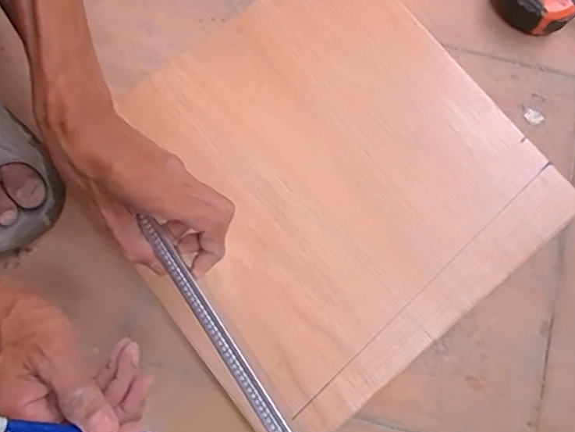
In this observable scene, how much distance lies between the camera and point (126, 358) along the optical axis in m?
0.401

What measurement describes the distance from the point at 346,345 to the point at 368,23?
0.339 m

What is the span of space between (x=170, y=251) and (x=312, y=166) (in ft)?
0.594

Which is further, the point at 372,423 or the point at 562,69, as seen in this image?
the point at 562,69

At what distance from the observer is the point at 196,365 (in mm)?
494

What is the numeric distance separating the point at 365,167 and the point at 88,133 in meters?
0.264

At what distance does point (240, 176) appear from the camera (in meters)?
0.514

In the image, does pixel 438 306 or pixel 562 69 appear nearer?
pixel 438 306

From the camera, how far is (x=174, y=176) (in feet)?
1.260

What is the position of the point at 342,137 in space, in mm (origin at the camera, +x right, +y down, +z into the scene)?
(57, -83, 519)

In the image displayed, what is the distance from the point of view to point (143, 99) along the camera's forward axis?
1.757ft

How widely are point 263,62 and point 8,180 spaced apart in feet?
0.915

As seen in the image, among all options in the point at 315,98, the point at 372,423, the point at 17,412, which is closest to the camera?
the point at 17,412

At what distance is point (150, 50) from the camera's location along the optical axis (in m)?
0.551

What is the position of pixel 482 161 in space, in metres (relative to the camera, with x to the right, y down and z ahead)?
(0.202, -0.057, 0.506)

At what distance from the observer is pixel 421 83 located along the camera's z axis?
1.723 feet

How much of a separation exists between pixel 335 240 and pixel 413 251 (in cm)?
7.8

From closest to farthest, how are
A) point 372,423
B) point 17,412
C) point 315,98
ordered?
point 17,412 → point 372,423 → point 315,98

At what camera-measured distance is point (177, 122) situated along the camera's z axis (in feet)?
1.732

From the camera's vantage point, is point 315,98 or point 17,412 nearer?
point 17,412

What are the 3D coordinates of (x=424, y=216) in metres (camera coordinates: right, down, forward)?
(0.138, 0.001, 0.497)

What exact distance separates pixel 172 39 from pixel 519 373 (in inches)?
19.59

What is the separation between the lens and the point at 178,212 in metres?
0.375
